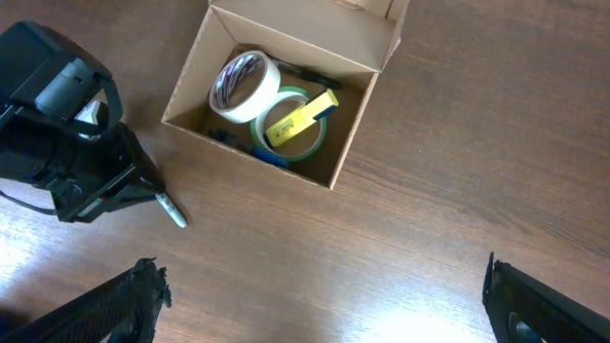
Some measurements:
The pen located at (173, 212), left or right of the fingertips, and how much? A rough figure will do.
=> 20 cm left.
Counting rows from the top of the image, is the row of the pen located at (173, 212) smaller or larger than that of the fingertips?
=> Smaller.
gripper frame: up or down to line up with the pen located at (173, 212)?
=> Down.
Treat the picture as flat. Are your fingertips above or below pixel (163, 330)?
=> Above.
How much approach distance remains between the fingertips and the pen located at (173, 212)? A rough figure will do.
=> ~29 cm.
